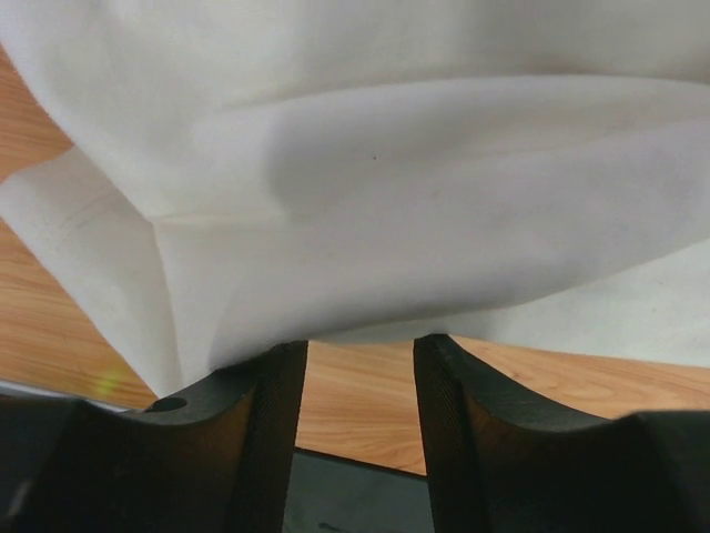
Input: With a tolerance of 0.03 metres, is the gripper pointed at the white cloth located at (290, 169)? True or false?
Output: False.
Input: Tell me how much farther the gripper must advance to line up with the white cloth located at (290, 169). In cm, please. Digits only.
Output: 1.7
